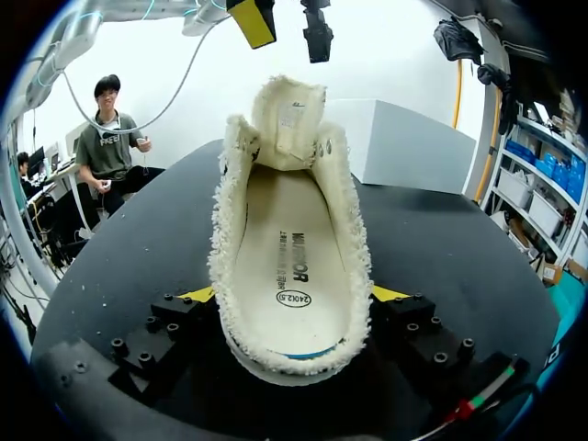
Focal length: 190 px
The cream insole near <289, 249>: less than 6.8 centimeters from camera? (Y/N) N
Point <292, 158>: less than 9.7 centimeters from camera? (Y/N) N
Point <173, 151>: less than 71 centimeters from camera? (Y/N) N
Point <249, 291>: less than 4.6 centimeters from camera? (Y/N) N
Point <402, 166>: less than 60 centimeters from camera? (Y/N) Y
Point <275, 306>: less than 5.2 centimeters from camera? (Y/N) N
